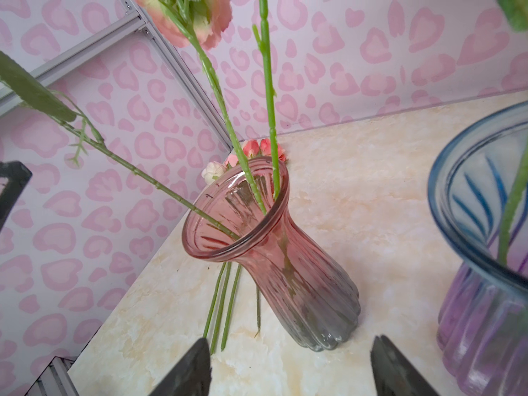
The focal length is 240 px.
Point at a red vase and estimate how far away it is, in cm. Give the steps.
Location: (309, 290)
Edge pixels: (218, 179), (319, 350)
Span in the image = √((319 − 218)² + (350 − 179)²) = 199 px
Physical span ≈ 21.3 cm
Depth = focal length × physical span / span in the image = 240 × 21.3 / 199 = 25.7 cm
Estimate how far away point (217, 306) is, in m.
0.423
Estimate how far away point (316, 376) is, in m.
0.285
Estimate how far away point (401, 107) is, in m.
0.547
